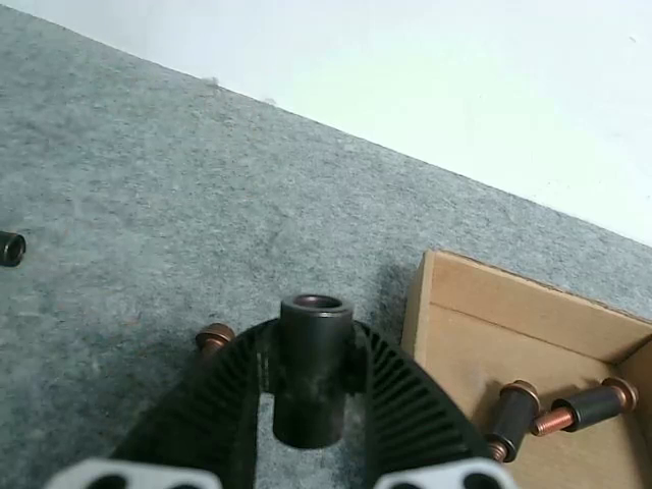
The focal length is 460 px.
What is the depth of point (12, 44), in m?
0.430
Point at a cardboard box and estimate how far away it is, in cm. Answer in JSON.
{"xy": [485, 328], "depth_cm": 29.3}
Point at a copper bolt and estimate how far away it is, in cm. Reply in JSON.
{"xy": [216, 335], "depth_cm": 22.7}
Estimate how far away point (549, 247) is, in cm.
39.0
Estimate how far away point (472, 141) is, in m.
0.435
